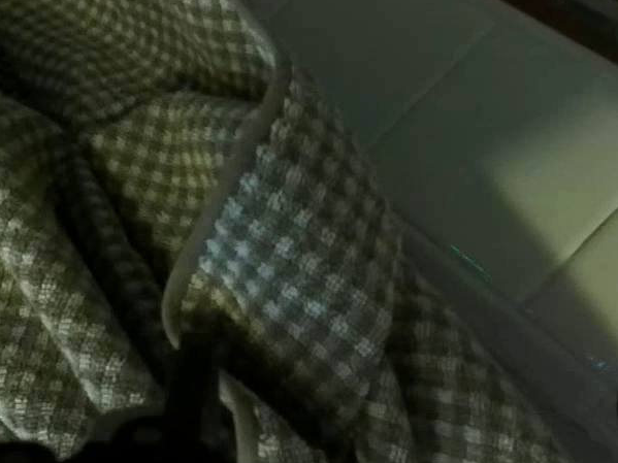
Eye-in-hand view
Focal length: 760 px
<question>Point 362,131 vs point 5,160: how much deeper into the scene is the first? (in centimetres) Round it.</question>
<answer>~15 centimeters.</answer>
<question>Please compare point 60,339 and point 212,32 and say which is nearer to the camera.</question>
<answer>Point 60,339.</answer>
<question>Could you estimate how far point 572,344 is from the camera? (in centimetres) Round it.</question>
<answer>~31 centimeters.</answer>
